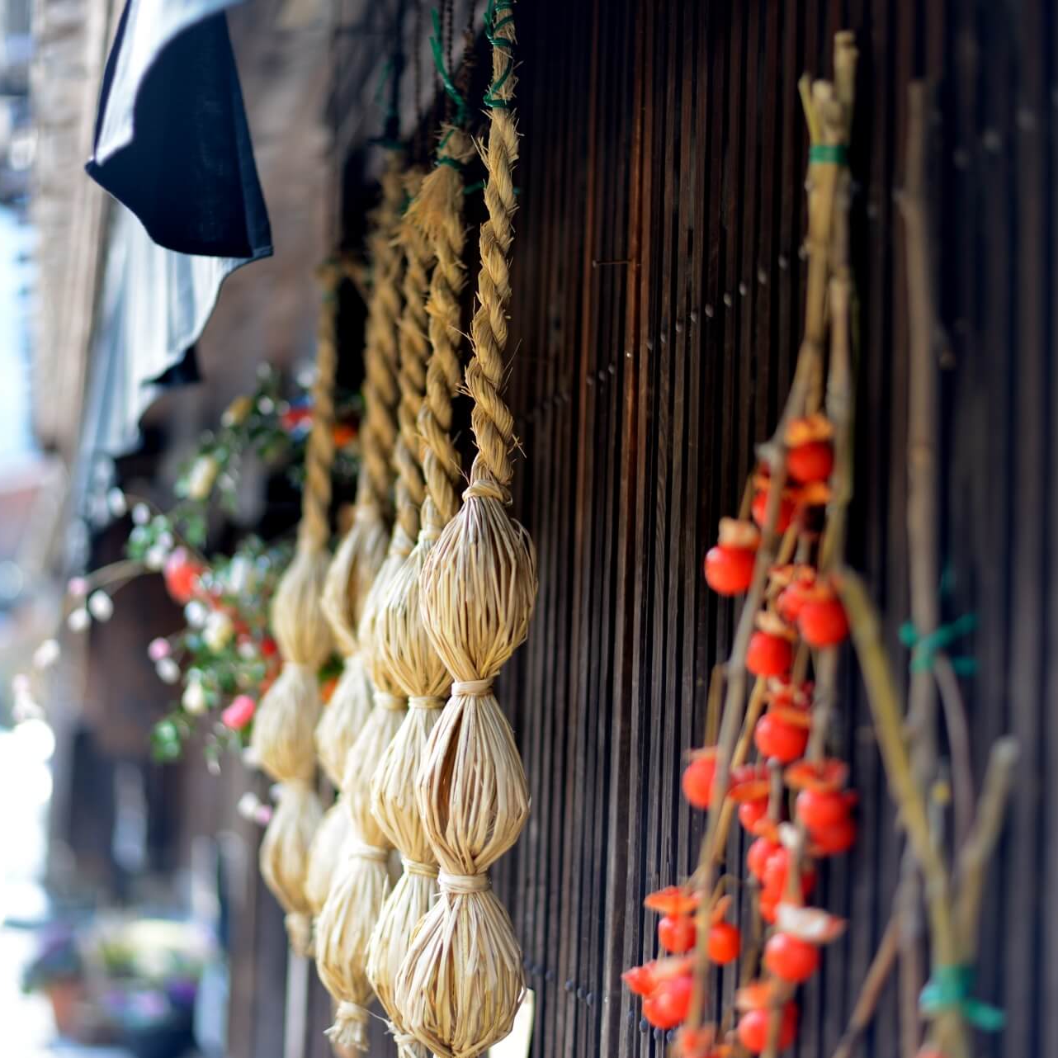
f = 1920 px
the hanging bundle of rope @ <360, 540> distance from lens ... 2.0 m
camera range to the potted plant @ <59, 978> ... 4.5 m
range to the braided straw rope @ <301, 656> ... 2.1 m
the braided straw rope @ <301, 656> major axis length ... 0.7 m
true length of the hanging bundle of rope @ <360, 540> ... 0.8 m
